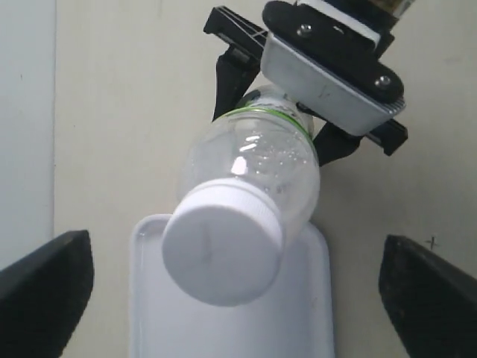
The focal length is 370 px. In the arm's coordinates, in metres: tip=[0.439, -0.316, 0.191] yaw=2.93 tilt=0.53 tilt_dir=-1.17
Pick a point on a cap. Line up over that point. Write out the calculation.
Cap: pixel (221, 242)
Spot straight below the gripper: (242, 260)
Gap right in the picture ≈ -0.003 m
Gap up in the picture ≈ 0.008 m
Picture right, in the arm's axes = (cos(yaw), sin(yaw)) = (cos(2.93), sin(2.93)) = (-0.978, 0.210)
Picture up, in the arm's axes = (-sin(yaw), cos(yaw)) = (-0.210, -0.978)
Move = gap right × picture right + gap up × picture up = -0.003 × (-0.978, 0.210) + 0.008 × (-0.210, -0.978) = (0.001, -0.008) m
Goal = tip + move = (0.439, -0.316) + (0.001, -0.008) = (0.440, -0.324) m
Length of the move = √(0.001² + (-0.008)²) = 0.008 m
Lined up before moving (within 0.02 m)? 0.008 < 0.02, so yes
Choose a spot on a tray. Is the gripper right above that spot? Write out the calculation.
Tray: pixel (145, 312)
Spot straight below the gripper: (242, 260)
Gap right in the picture ≈ -0.166 m
Gap up in the picture ≈ -0.099 m
Picture right, in the arm's axes = (cos(yaw), sin(yaw)) = (cos(2.93), sin(2.93)) = (-0.978, 0.210)
Picture up, in the arm's axes = (-sin(yaw), cos(yaw)) = (-0.210, -0.978)
Move = gap right × picture right + gap up × picture up = -0.166 × (-0.978, 0.210) + (-0.099) × (-0.210, -0.978) = (0.183, 0.062) m
Goal = tip + move = (0.439, -0.316) + (0.183, 0.062) = (0.622, -0.254) m
Length of the move = √(0.183² + 0.062²) = 0.193 m
Lined up (within 0.02 m)? 0.193 ≥ 0.02, so no
